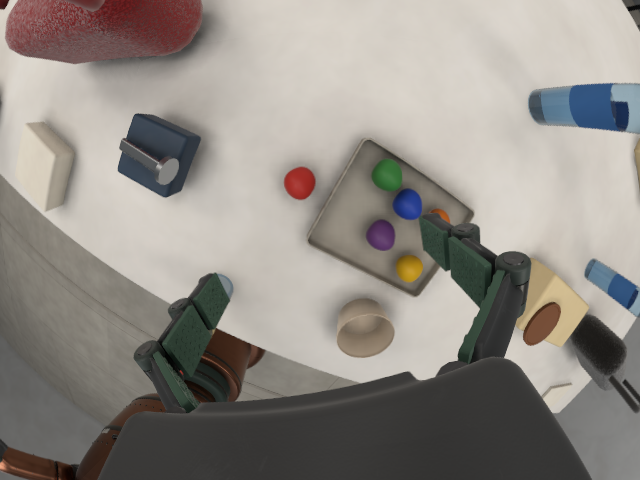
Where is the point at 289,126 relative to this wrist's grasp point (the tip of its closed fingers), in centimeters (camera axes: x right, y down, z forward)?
(-4.2, -17.5, 18.1)

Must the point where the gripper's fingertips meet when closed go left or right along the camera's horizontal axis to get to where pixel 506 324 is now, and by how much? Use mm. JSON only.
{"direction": "right", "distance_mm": 62}

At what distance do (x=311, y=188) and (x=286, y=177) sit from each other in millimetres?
37

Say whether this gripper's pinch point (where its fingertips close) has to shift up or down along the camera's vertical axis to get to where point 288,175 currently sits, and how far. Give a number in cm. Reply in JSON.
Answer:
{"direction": "up", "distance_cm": 10.0}

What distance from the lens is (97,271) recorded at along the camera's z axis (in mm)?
1260

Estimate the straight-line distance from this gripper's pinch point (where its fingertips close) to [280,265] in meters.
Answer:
0.267

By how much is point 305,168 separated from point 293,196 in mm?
42

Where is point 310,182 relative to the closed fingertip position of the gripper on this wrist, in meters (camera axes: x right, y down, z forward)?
(-0.012, -0.091, 0.178)

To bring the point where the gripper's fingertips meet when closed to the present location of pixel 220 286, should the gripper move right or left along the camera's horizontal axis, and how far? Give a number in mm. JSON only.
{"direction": "left", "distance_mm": 67}

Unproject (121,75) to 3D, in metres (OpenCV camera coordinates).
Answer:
(-0.341, -0.282, 0.301)

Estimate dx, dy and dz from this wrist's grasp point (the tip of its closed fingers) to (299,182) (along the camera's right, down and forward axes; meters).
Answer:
(-0.026, -0.089, 0.169)

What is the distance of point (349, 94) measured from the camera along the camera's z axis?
0.335m

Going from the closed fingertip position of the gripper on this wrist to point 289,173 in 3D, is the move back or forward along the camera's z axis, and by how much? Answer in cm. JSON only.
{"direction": "forward", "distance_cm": 17.3}

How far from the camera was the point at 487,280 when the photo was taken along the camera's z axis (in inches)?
3.66

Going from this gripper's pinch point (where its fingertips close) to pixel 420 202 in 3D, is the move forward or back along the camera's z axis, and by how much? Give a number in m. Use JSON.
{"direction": "forward", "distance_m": 0.186}

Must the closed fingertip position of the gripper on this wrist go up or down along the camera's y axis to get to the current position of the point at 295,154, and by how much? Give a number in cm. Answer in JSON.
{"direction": "up", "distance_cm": 13.7}

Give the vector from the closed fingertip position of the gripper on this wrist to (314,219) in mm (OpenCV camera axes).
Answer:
(-7, -45, 231)

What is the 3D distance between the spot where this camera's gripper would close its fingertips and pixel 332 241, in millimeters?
243

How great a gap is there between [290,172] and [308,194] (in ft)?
0.126

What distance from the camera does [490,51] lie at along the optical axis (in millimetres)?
297
